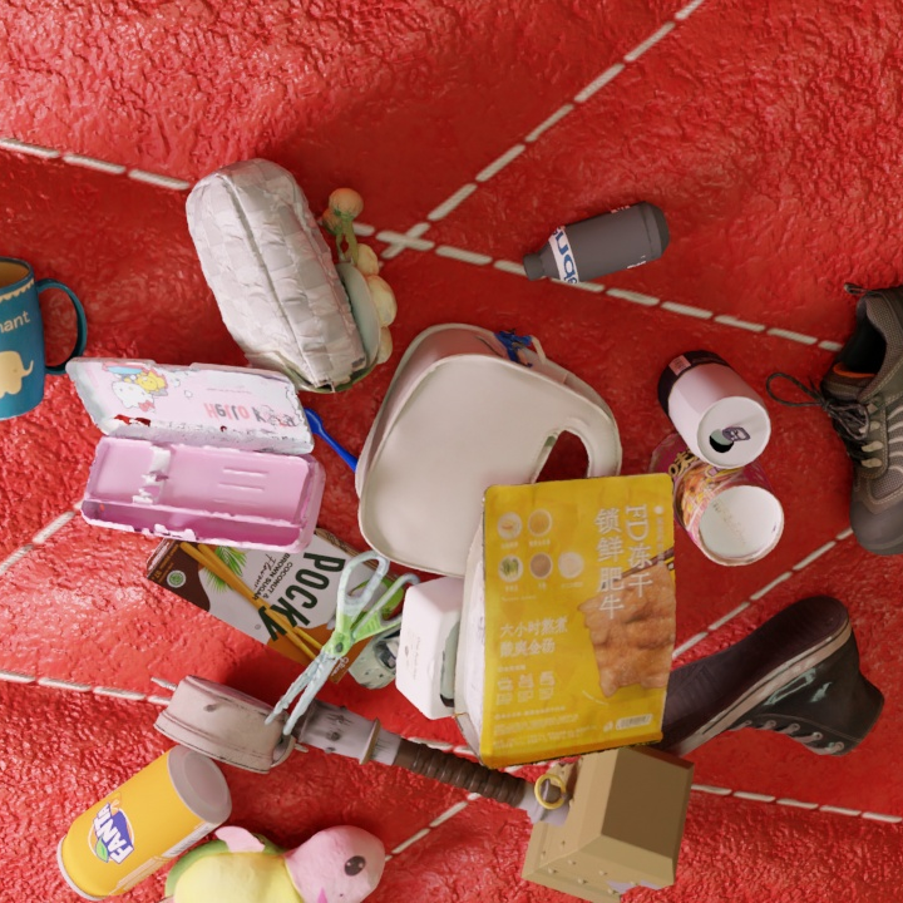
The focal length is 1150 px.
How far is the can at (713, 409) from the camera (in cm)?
89.4
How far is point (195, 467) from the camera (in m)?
0.826
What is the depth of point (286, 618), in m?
0.928
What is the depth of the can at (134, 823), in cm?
101.4
